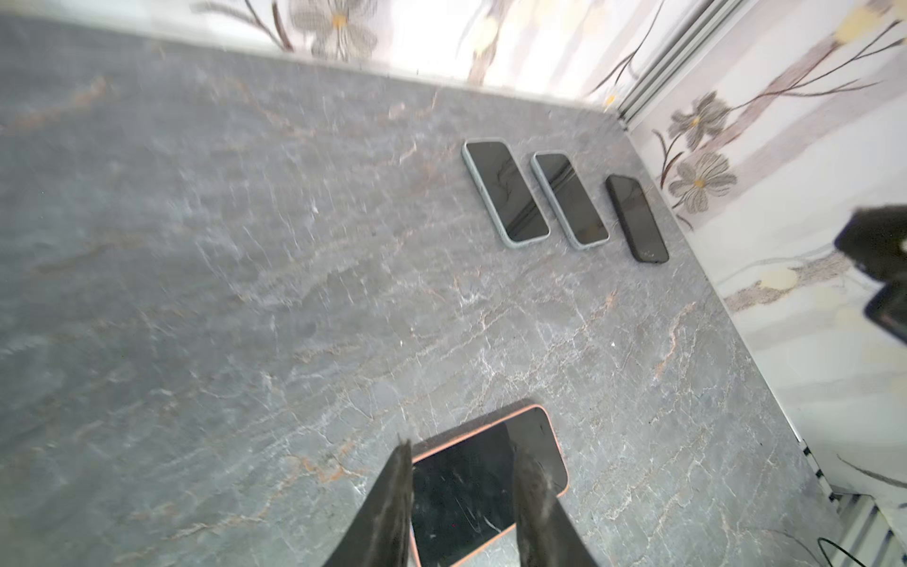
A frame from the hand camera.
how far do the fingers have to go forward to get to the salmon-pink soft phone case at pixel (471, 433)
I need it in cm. 12.6 cm in the pointing direction.
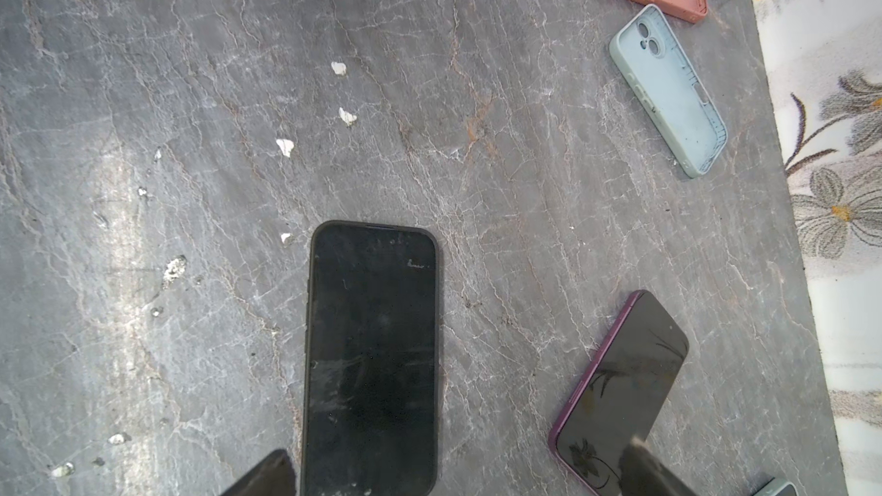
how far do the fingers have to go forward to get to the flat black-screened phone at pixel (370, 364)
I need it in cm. 8.8 cm in the pointing direction.
